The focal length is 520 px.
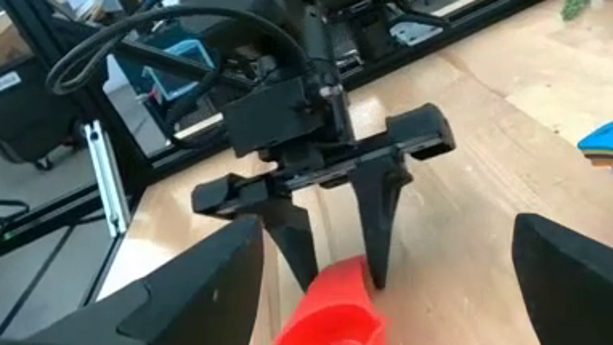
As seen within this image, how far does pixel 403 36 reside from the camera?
0.67m

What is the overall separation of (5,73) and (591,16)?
3.98m

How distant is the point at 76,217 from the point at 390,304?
535 millimetres

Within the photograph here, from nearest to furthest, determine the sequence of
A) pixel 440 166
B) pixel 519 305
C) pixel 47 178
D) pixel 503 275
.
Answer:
pixel 519 305 → pixel 503 275 → pixel 440 166 → pixel 47 178

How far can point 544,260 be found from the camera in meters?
0.09

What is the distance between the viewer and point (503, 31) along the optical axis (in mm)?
608

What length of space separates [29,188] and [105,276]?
3.47 meters

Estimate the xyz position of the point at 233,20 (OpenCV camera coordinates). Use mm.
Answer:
(-40, -84, 285)

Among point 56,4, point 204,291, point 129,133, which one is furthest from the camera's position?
point 129,133

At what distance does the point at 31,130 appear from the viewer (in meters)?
3.79

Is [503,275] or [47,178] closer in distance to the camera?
[503,275]

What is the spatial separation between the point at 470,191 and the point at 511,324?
0.13 m

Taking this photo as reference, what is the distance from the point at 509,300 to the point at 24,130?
13.486 feet

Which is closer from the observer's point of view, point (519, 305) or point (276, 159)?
point (519, 305)

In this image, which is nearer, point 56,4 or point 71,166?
point 56,4

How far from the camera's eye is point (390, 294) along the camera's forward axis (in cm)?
31.7

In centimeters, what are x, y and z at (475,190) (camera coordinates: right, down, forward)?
(12.2, 1.3, 36.8)

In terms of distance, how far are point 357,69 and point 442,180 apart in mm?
302

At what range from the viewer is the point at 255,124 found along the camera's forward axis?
303mm

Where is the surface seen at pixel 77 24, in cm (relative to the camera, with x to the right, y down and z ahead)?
(-26.2, -17.0, 60.2)

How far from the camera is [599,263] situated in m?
0.08

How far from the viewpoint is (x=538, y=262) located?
3.66 inches

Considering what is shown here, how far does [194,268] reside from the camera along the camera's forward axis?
0.08 meters
